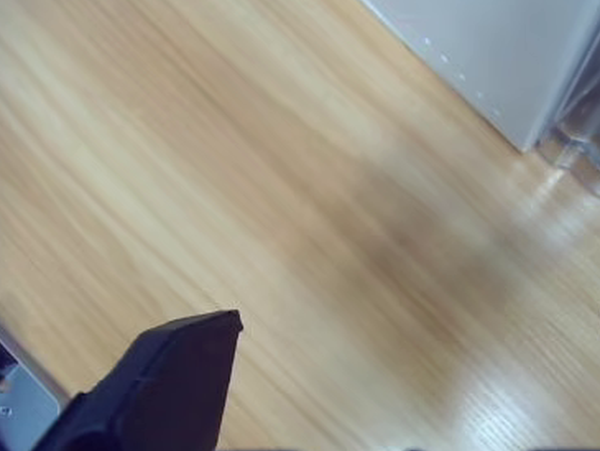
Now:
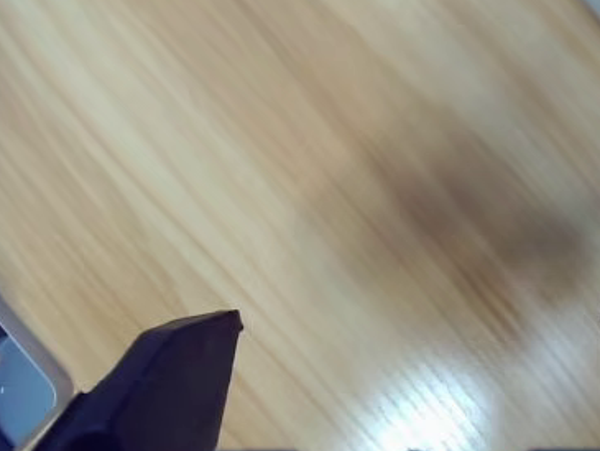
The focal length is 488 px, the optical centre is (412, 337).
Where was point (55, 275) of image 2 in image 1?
[60, 311]
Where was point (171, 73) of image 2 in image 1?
[158, 150]
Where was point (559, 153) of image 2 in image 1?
[447, 183]
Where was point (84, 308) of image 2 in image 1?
[85, 336]
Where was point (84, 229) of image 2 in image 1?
[87, 271]
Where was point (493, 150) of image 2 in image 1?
[401, 184]
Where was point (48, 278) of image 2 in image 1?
[54, 315]
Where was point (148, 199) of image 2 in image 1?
[141, 243]
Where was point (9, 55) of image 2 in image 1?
[26, 144]
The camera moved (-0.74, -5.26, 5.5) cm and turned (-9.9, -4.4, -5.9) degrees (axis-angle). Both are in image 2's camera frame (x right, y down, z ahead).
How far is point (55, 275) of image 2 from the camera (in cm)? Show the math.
Same point in image 1: (60, 311)
Lens distortion: small
Without the rotation = (60, 311) rotated by (9.9, 4.4, 5.9) degrees = (113, 195)
Shift in y = 195 - 275 = -80 px
Pixels from centre = 195 - 337 = -142 px
Depth = (focal length · move down - pixels from centre · move ahead) / shift = (488 · (-5.26) - (-142) · 5.5) / (-80) = (-2566.88 - (-781)) / (-80) = -1785.88 / (-80) = 22.3 cm
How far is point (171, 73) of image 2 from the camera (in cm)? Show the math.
Same point in image 1: (158, 150)
Lens distortion: small
Without the rotation = (158, 150) rotated by (9.9, 4.4, 5.9) degrees = (209, 29)
Shift in y = 29 - 73 = -44 px
Pixels from centre = 29 - 337 = -308 px
Depth = (focal length · move down - pixels from centre · move ahead) / shift = (488 · (-5.26) - (-308) · 5.5) / (-44) = (-2566.88 - (-1694)) / (-44) = -872.88 / (-44) = 19.8 cm
